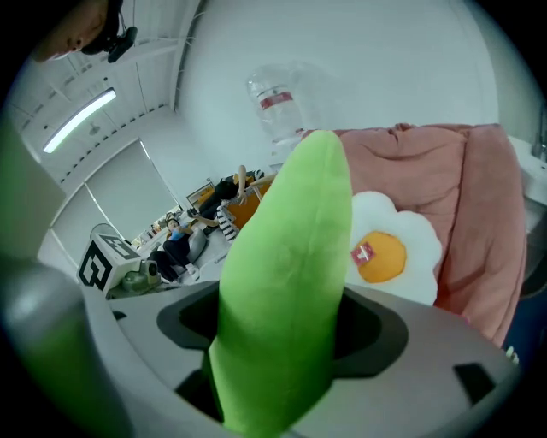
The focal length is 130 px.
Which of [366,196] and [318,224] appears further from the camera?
[366,196]

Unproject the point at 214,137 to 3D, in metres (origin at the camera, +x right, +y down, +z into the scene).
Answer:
(-0.999, -1.309, 1.719)

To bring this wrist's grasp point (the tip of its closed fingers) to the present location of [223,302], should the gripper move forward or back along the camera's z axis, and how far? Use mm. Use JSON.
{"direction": "back", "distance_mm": 46}

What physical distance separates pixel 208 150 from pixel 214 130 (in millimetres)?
758

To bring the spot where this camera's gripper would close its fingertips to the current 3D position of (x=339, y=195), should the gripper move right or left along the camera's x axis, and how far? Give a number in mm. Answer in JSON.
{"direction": "right", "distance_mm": 38}

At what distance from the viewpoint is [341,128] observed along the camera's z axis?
2.078 ft

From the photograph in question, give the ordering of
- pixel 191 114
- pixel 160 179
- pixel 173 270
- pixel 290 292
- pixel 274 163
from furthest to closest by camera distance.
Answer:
pixel 160 179, pixel 191 114, pixel 173 270, pixel 274 163, pixel 290 292

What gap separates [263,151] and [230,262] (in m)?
1.382

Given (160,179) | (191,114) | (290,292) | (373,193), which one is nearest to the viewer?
(290,292)

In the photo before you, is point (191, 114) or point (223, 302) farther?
point (191, 114)

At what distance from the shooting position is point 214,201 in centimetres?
174.9

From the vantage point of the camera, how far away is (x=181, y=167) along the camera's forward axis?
2.507 meters

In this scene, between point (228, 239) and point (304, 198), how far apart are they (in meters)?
1.431

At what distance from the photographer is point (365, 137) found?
283 mm

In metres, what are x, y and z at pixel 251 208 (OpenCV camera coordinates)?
(-0.283, -0.128, 1.415)

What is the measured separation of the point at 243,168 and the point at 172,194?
8.460 feet

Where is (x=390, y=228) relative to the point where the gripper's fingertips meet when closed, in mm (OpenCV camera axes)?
(268, -32, 135)

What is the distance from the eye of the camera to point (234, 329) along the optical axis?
55mm

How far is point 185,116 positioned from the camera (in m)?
1.939

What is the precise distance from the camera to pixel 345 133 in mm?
342

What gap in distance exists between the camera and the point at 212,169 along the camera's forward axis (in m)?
2.661

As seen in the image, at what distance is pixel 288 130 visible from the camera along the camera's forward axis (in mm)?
712

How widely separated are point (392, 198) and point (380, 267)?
180mm

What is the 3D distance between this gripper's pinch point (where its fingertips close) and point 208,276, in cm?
109.1

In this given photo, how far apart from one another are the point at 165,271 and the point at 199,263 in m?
0.446

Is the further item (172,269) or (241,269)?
(172,269)

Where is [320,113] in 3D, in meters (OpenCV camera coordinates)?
(0.269, -0.667, 0.650)
